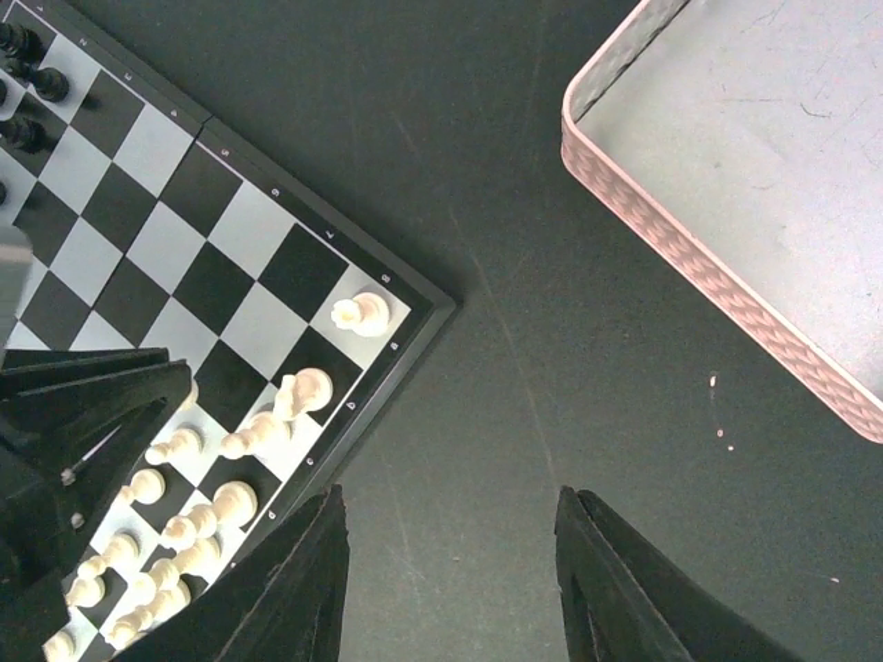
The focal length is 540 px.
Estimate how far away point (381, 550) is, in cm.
24.3
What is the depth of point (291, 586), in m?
0.064
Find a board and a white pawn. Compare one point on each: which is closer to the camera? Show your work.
Board: at (180, 242), depth ≈ 24.6 cm
White pawn: at (363, 313), depth ≈ 21.0 cm
Comparison: 21.0 < 24.6
Closer to the camera: white pawn
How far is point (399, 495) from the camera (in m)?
0.241
